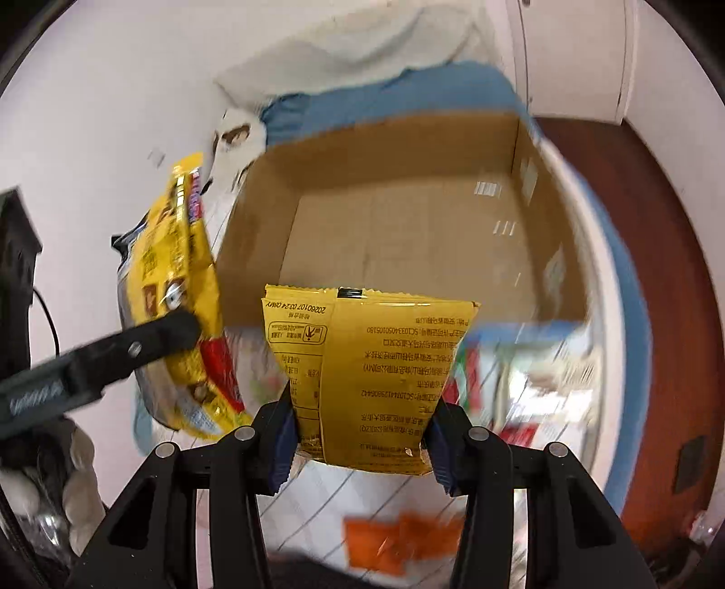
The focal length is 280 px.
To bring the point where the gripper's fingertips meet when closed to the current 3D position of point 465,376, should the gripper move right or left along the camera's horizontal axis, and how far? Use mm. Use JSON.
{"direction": "right", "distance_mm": 103}

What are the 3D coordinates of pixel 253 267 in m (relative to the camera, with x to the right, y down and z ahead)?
(-0.127, -0.045, 0.312)

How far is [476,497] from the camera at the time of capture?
5.1 centimetres

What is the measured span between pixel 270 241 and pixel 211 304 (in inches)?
8.67

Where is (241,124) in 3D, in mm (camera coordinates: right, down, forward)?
(-594, -896, 1089)

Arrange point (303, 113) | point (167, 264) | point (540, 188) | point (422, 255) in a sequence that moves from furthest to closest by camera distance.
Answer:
point (303, 113) > point (422, 255) > point (540, 188) > point (167, 264)

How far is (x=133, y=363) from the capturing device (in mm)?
85

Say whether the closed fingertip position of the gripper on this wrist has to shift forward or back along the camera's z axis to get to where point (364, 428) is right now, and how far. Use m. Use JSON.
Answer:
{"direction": "back", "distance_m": 0.038}

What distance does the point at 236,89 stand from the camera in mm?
1119

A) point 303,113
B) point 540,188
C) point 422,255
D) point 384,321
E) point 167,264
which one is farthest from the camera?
point 303,113

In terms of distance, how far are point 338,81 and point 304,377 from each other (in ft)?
5.164

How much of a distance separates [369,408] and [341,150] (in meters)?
0.313

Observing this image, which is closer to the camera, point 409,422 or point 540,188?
point 409,422

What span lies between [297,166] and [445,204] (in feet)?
0.649

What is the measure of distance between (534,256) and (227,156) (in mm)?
1326

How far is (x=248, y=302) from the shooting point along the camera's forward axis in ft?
0.994

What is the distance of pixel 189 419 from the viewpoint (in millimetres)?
134

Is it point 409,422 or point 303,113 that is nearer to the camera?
point 409,422

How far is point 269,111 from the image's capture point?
1.240 m

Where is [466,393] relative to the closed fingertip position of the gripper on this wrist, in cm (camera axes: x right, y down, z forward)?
(10.3, 5.1, 12.6)

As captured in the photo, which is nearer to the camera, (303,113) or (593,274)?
(593,274)

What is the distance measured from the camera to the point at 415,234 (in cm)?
32.2

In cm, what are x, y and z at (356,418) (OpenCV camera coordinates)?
(-0.2, 3.9, 9.0)

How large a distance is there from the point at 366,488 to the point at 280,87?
1.708 m

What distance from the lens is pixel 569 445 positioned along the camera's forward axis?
19.9cm

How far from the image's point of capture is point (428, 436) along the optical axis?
0.090 m

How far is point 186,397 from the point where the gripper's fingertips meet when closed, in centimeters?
10.1
